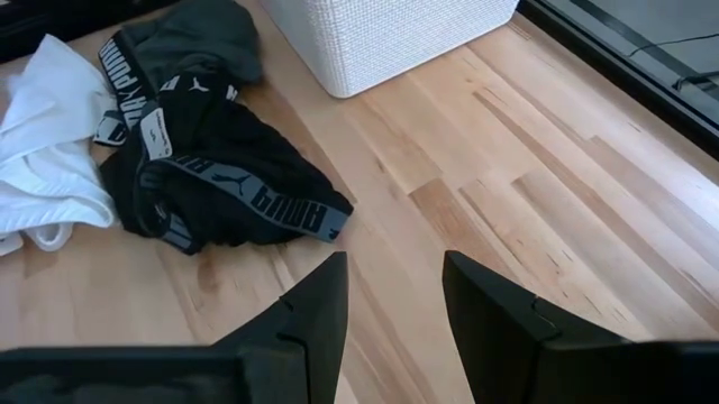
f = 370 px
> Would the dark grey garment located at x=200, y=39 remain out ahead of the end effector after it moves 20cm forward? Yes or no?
Yes.
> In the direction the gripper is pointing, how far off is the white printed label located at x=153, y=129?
10.2in from the fingertips.
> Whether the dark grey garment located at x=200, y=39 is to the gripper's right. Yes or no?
No.
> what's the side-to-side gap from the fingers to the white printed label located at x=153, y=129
8.6in to the left to line up with the white printed label located at x=153, y=129.
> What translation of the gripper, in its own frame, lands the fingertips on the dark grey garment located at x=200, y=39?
In gripper coordinates, the offset from the fingertips to the dark grey garment located at x=200, y=39 is 7.8in to the left, 3.4in up and 13.8in forward.
